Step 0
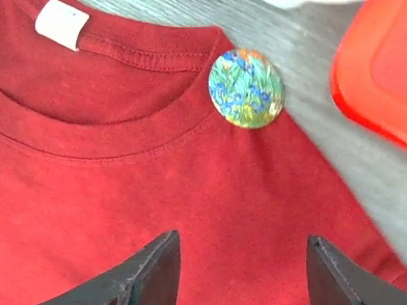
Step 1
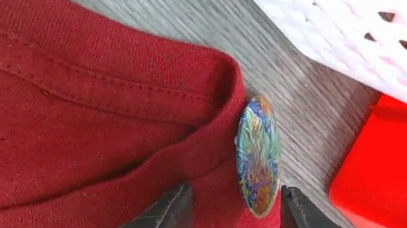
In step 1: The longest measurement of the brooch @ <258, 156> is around 0.044 meters.
